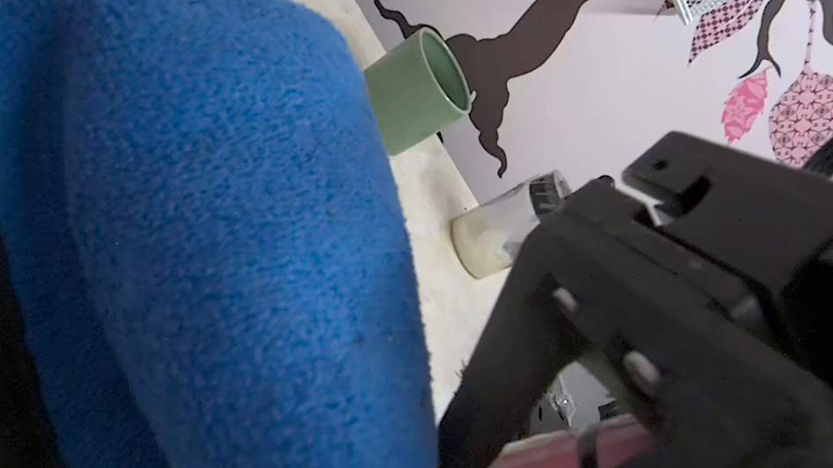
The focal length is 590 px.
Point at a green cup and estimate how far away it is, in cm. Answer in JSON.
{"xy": [416, 83], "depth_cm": 48.3}
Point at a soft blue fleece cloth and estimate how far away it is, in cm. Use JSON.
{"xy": [186, 171], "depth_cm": 7.1}
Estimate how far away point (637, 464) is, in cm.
8.3
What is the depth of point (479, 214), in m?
0.58
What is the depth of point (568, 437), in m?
0.11
